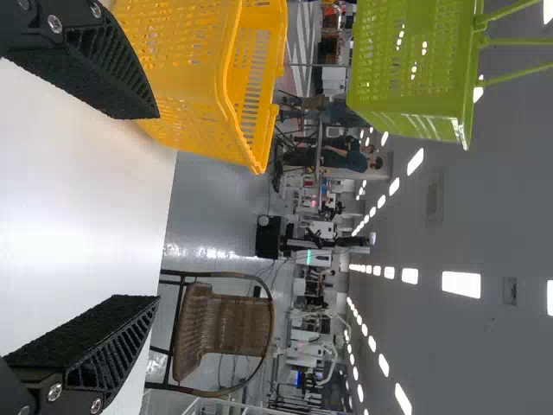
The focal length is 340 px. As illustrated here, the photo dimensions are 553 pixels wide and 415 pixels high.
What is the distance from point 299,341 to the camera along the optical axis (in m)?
7.700

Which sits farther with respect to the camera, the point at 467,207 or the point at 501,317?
the point at 467,207

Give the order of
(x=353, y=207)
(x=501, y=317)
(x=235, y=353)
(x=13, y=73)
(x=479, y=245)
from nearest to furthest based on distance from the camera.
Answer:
1. (x=13, y=73)
2. (x=235, y=353)
3. (x=501, y=317)
4. (x=479, y=245)
5. (x=353, y=207)

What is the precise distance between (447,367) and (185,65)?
517.7cm

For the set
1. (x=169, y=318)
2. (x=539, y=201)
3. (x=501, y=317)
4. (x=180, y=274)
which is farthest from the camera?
(x=501, y=317)

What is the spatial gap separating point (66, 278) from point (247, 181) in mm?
3581

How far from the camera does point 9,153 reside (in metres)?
0.343

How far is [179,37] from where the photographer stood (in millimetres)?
397

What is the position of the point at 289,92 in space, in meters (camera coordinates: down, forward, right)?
(-2.095, 6.269, 0.161)

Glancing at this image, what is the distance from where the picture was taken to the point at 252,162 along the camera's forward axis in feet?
1.678

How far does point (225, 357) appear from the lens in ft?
12.263

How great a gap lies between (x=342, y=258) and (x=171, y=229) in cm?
636.6

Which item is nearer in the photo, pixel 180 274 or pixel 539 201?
pixel 180 274

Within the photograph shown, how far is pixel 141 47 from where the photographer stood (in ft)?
1.366

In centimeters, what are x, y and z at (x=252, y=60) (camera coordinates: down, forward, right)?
(-26.8, 62.8, -5.1)

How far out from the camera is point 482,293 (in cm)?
367.0

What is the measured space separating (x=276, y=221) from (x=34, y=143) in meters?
4.274

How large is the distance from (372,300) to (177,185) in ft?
26.306

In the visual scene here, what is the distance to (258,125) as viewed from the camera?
0.608 m

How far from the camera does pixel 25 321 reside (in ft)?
1.242

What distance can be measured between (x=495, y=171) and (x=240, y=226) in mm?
2842

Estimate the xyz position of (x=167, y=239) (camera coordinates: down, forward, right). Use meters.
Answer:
(0.213, 2.163, -0.718)
